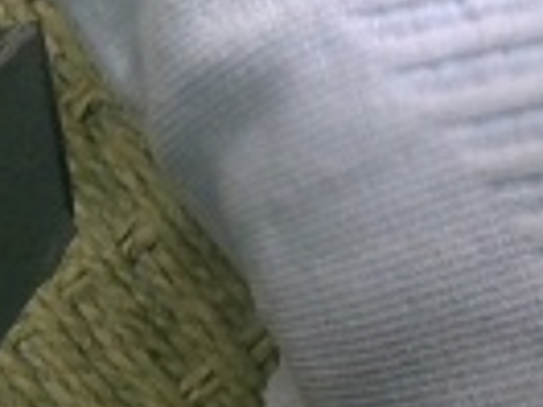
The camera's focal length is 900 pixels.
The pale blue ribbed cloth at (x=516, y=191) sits 0.08 m from the camera.
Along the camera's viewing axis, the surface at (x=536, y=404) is 0.07 m out.
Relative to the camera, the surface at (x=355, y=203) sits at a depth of 0.08 m.
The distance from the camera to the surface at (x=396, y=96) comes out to 0.08 m.
